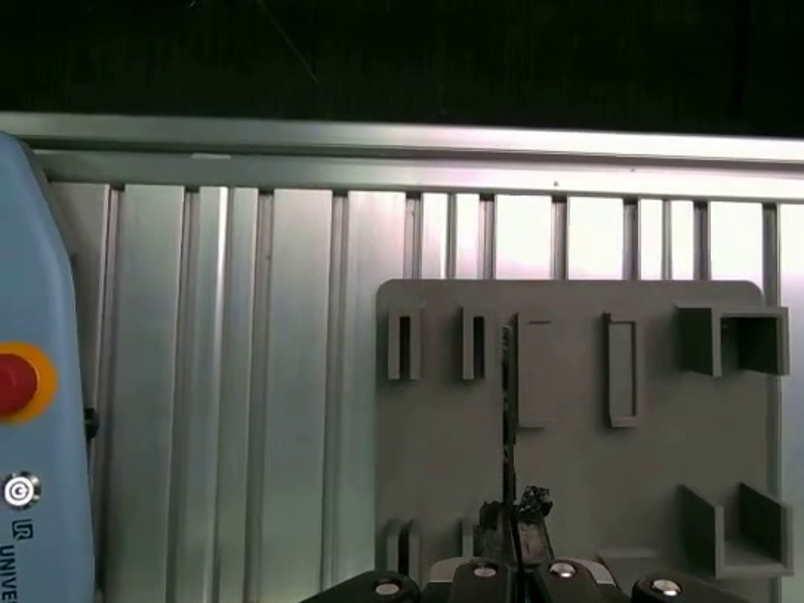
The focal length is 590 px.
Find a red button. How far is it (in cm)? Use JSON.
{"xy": [18, 375], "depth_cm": 25.4}
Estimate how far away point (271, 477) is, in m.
0.304
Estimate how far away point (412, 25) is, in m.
1.102
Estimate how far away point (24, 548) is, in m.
0.264
